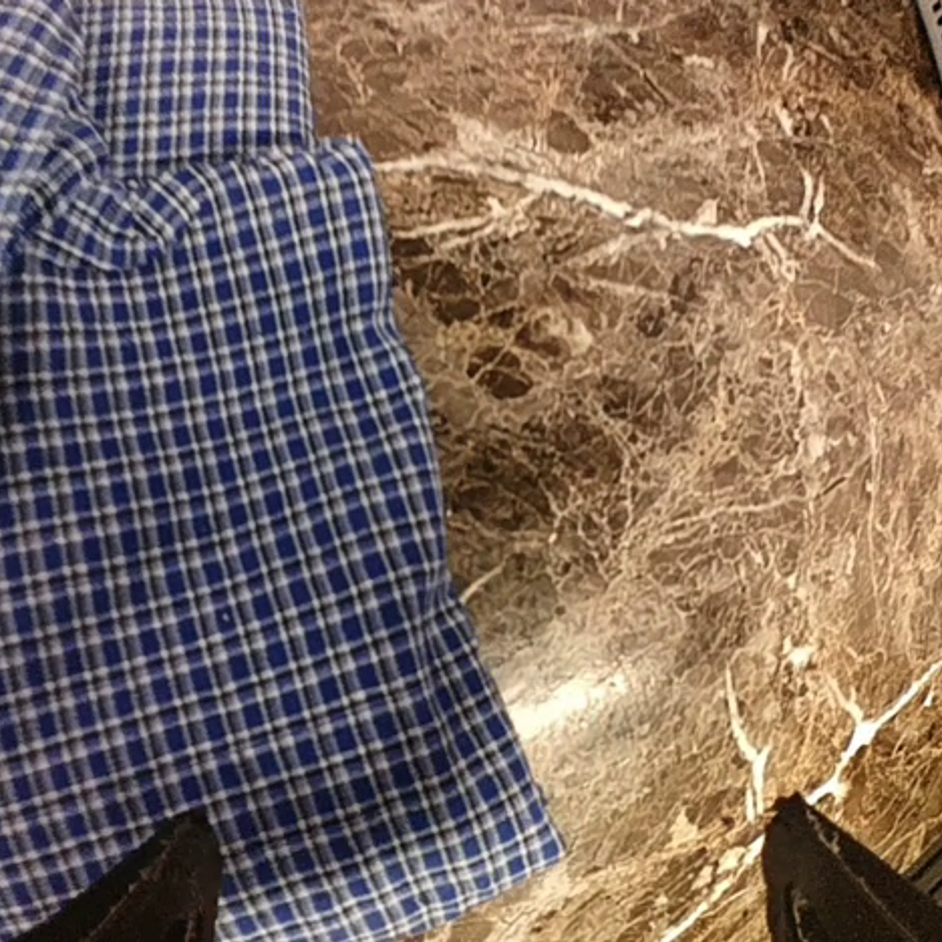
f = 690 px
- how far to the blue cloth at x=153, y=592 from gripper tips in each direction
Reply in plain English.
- 5.8 centimeters left, 2.6 centimeters up and 2.9 centimeters forward from the fingertips.
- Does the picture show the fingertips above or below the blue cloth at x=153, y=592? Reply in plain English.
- In the picture, the fingertips are below the blue cloth at x=153, y=592.
